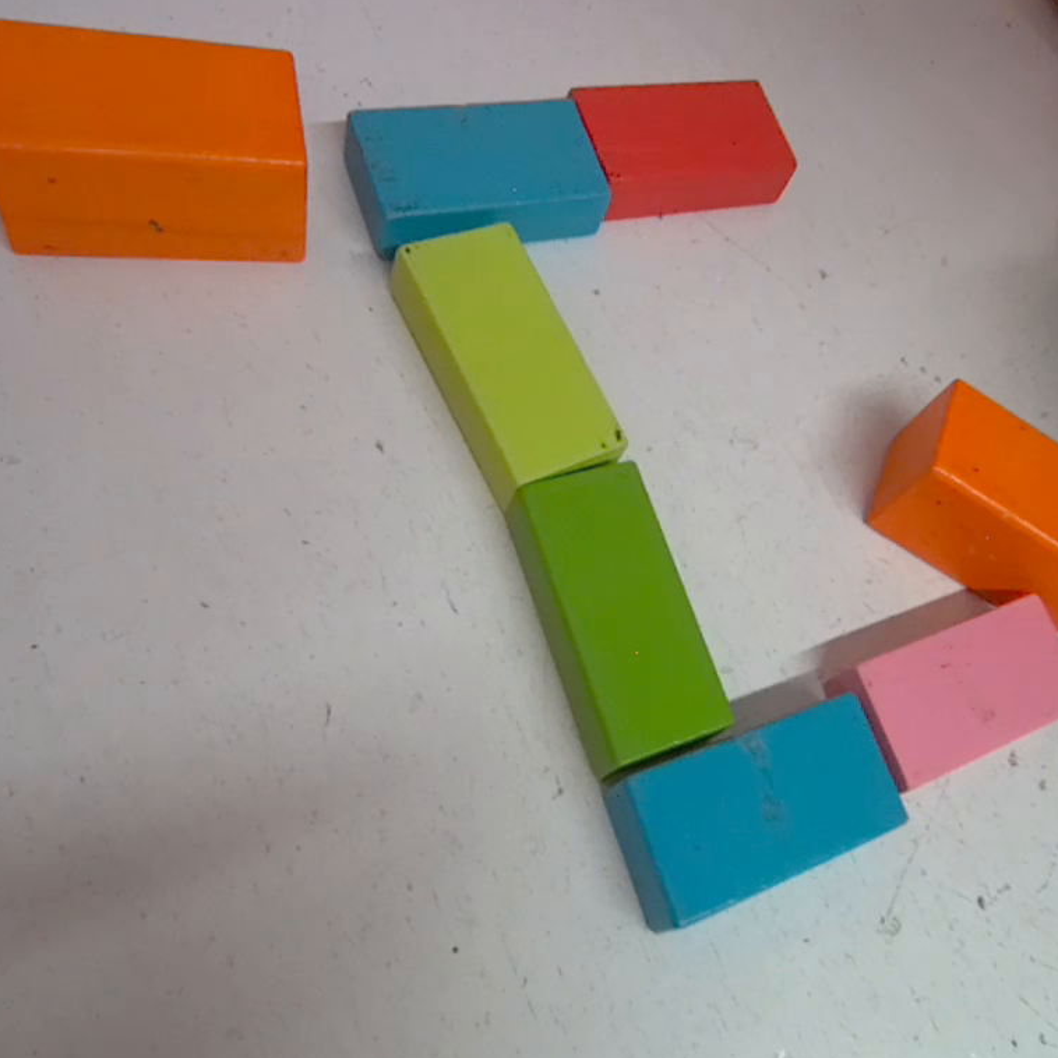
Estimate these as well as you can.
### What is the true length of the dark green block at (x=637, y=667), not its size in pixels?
Taking its longest dimension, the dark green block at (x=637, y=667) measures about 6.0 centimeters.

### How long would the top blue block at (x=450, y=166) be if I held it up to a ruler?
The overall length of the top blue block at (x=450, y=166) works out to 6.1 centimeters.

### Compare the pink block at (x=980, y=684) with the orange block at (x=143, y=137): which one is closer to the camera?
Between the pink block at (x=980, y=684) and the orange block at (x=143, y=137), the one that comes first in depth is the orange block.

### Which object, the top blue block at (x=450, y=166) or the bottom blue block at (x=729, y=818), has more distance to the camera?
Comparing how far the top blue block at (x=450, y=166) and the bottom blue block at (x=729, y=818) are from the camera, the farther is the top blue block.

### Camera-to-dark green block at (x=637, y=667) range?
The dark green block at (x=637, y=667) lies at roughly 19.5 centimeters from the camera.

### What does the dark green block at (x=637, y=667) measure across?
Side to side, the width of the dark green block at (x=637, y=667) is about 3.1 centimeters.

